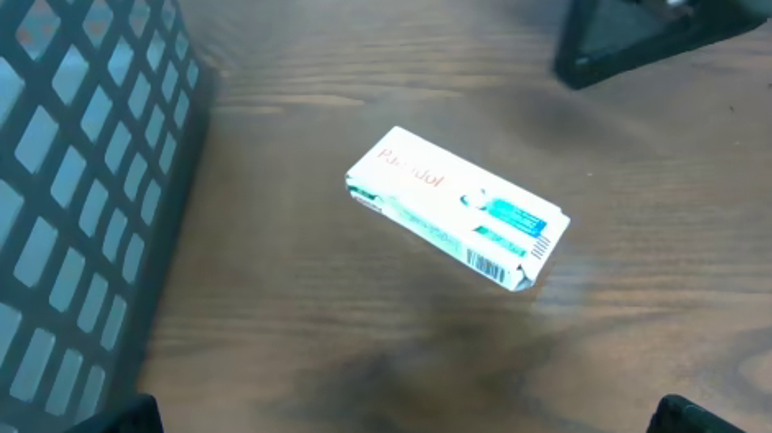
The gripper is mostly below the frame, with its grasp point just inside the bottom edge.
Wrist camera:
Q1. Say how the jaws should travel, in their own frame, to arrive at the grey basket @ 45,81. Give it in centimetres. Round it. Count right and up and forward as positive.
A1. [-14, 4, 14]

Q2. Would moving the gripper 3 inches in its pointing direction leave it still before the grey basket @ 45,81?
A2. yes

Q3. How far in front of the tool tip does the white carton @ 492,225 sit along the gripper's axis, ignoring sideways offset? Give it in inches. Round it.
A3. 8

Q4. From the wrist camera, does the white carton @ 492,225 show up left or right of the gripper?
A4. right

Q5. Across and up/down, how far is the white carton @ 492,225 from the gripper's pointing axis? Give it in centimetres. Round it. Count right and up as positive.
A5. [5, -5]

